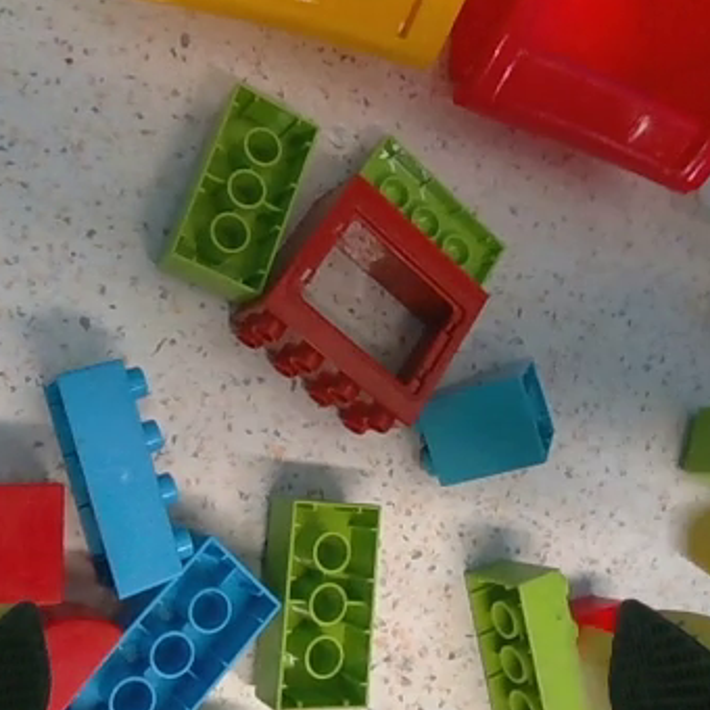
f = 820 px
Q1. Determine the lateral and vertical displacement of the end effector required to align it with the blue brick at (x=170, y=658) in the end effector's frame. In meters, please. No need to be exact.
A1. Left 0.05 m and down 0.11 m.

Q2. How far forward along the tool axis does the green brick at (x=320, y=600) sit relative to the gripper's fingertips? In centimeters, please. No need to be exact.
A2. About 13 cm.

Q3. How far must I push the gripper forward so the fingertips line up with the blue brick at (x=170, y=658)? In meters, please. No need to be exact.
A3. About 0.10 m.

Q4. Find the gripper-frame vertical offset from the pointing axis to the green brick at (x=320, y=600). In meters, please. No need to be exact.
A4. Down 0.12 m.

